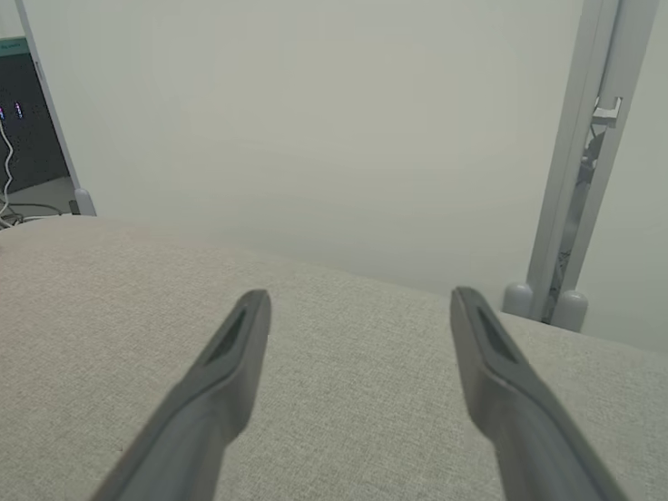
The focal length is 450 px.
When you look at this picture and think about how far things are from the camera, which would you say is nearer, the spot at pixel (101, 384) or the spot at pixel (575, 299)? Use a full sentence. Of the spot at pixel (101, 384) and the spot at pixel (575, 299), nearest the camera position is the spot at pixel (101, 384).
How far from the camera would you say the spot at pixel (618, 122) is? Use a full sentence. In this image, the depth of the spot at pixel (618, 122) is roughly 50.7 cm.
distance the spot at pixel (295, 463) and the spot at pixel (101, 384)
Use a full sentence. A string stretched from the spot at pixel (295, 463) to the spot at pixel (101, 384) would measure 15.0 cm.
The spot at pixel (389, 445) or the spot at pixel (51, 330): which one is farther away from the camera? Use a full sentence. Comparing the spot at pixel (389, 445) with the spot at pixel (51, 330), the object at greater depth is the spot at pixel (51, 330).
